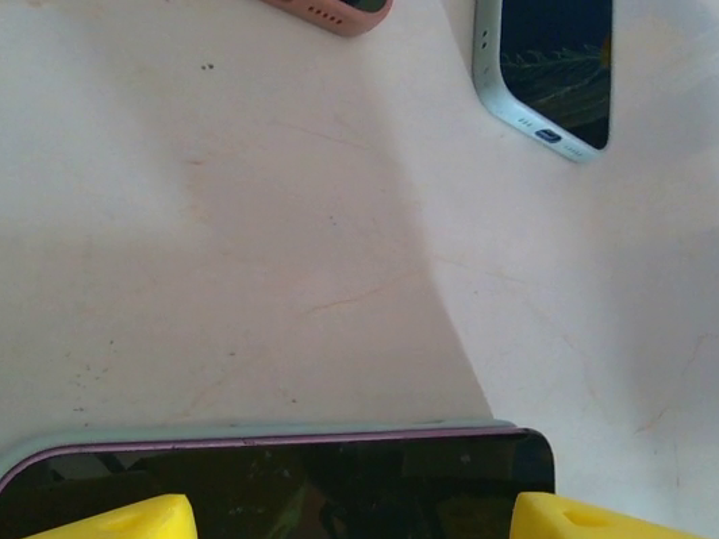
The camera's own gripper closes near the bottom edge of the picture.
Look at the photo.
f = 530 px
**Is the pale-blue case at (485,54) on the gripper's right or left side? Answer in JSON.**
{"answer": "right"}

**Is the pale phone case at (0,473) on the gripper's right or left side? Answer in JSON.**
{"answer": "left"}

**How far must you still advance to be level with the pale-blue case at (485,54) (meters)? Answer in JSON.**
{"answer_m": 0.133}

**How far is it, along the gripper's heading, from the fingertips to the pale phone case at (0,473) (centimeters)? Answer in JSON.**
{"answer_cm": 0.5}

